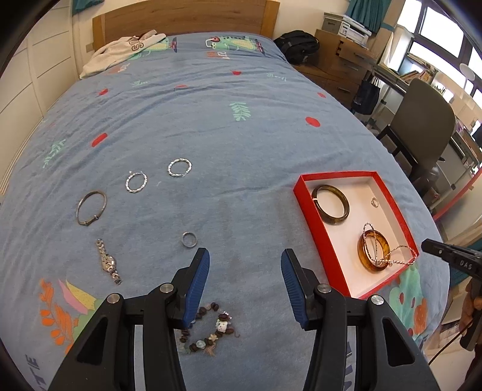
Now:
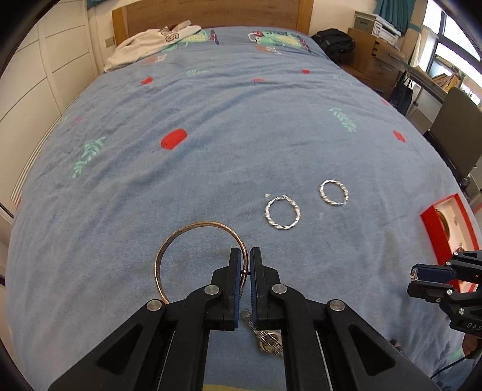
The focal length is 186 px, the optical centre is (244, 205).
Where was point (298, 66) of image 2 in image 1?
[233, 68]
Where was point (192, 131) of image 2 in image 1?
[109, 134]
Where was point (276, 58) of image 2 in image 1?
[216, 62]
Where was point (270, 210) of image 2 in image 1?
[129, 181]
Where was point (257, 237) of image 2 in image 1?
[116, 197]
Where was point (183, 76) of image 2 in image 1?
[127, 88]
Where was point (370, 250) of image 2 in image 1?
[194, 211]
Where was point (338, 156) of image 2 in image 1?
[202, 141]
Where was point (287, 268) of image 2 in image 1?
[125, 215]
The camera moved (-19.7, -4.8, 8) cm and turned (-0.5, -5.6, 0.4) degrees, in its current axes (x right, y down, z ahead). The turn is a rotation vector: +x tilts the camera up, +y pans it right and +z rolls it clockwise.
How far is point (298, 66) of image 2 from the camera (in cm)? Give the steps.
Match in image 1: (233, 68)
Lens distortion: too large to triangulate
Estimated depth ≈ 54.2 cm
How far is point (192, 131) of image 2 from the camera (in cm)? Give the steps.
Match in image 1: (109, 134)
Lens distortion: too large to triangulate
Estimated depth ≈ 27.2 cm
